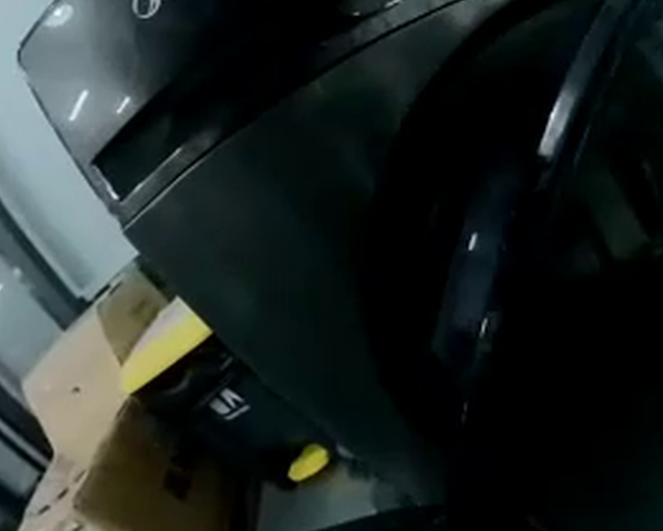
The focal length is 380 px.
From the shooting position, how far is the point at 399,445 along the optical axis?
30.3 centimetres

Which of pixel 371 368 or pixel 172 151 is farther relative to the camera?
pixel 371 368

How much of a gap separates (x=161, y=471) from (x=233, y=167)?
97.2cm

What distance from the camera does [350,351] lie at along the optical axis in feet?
0.875

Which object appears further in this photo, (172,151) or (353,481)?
(353,481)

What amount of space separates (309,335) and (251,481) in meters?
1.079

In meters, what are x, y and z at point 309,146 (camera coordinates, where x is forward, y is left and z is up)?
(0.217, 0.013, 0.064)

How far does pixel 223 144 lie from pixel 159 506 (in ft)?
3.153

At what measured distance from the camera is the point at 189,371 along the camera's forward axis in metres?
0.851

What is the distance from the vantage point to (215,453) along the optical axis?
984mm

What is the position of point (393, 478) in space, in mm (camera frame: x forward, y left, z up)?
(321, -45, -193)

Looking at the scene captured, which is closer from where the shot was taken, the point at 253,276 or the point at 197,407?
the point at 253,276

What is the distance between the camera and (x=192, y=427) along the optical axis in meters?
0.928

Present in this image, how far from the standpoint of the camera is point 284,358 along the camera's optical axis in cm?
27.0

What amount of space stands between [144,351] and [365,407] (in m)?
0.702

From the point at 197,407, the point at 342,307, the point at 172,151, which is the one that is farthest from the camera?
the point at 197,407

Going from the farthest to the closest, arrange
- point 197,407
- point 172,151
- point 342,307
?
point 197,407 > point 342,307 > point 172,151

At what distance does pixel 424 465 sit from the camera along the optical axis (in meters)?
0.313

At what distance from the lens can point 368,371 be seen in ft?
0.898

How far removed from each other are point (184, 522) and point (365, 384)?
2.929ft

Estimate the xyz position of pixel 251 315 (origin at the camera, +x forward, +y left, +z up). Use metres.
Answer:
(0.257, 0.051, -0.031)

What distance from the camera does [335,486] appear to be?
93.2 cm

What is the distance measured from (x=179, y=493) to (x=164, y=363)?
378mm
